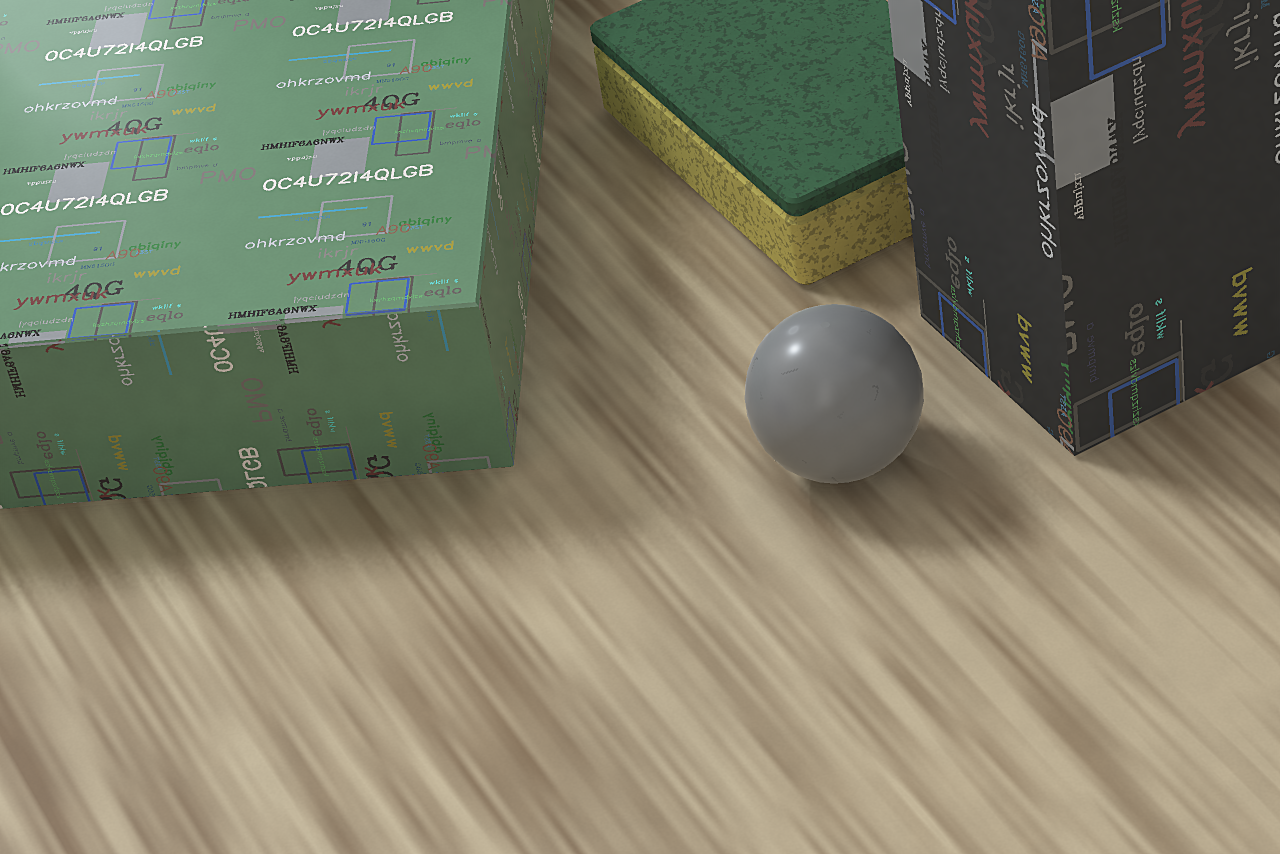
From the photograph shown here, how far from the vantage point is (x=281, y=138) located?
0.844 metres

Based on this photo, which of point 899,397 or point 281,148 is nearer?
point 899,397

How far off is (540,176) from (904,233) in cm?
10.9

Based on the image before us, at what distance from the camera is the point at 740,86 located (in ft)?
2.868

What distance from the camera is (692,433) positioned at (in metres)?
0.816

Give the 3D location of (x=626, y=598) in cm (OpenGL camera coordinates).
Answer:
(-0.3, -4.0, -77.4)

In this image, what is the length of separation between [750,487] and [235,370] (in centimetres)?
12.8

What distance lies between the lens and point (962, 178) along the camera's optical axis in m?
0.779

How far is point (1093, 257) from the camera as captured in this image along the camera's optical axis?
2.477 feet

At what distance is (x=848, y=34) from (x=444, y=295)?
6.38 inches

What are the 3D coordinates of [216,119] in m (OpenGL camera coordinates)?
(-0.110, 0.080, -0.854)

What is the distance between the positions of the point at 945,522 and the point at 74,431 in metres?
0.216

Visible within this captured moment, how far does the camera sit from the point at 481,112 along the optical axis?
84.0 cm

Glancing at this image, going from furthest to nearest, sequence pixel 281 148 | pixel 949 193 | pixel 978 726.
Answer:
pixel 281 148
pixel 949 193
pixel 978 726

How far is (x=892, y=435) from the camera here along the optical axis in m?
0.773

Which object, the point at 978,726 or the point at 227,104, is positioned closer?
the point at 978,726

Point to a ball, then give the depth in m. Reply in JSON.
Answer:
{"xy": [834, 393], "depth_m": 0.765}

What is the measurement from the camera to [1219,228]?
0.771 meters
